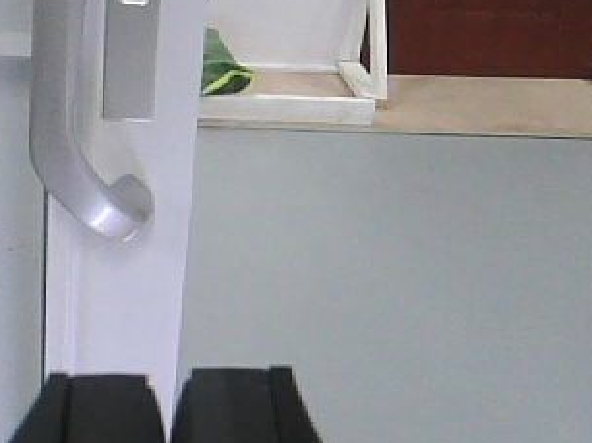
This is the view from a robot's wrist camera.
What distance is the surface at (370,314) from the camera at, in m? The camera is 1.949 metres from the surface at (370,314).
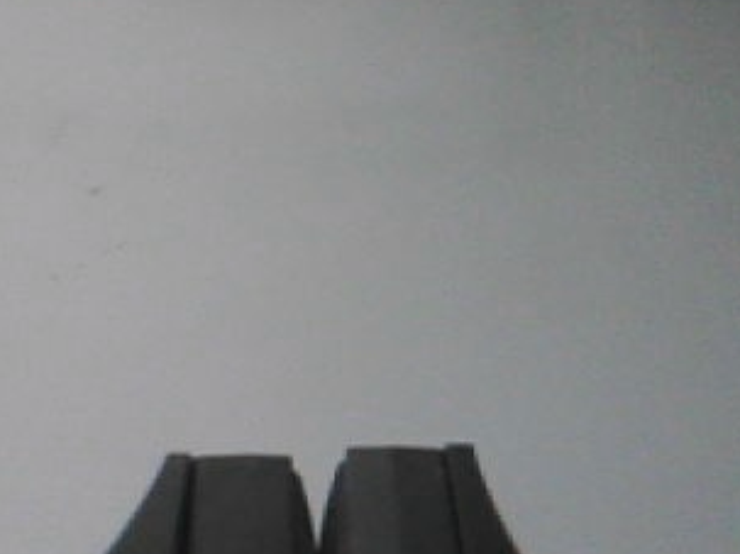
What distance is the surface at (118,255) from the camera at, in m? The camera is 1.801 metres from the surface at (118,255).
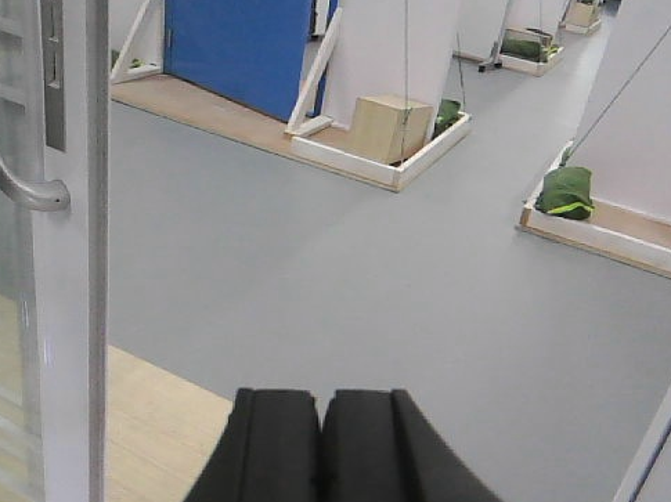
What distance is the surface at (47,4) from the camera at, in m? The camera is 0.597 metres from the surface at (47,4).
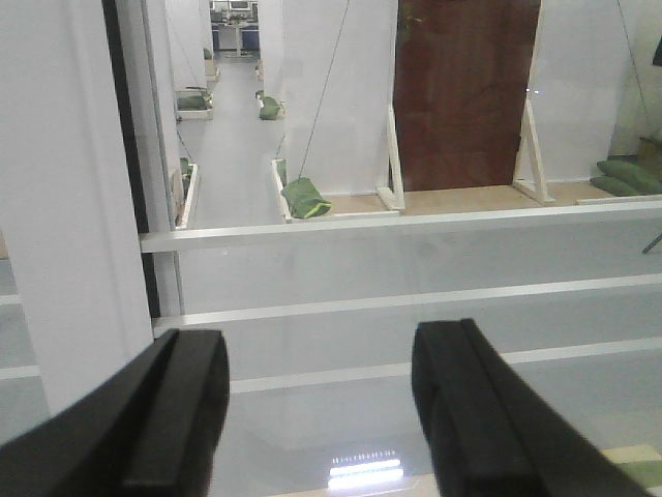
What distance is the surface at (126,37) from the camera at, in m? The camera is 0.307 metres from the surface at (126,37).
